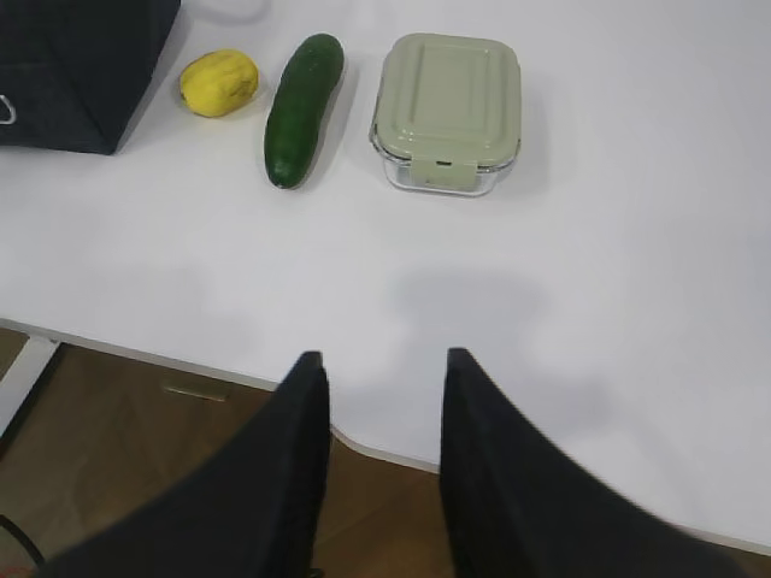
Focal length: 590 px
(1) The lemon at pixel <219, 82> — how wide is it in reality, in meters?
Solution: about 0.065 meters
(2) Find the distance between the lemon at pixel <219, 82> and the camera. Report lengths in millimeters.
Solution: about 463 millimeters
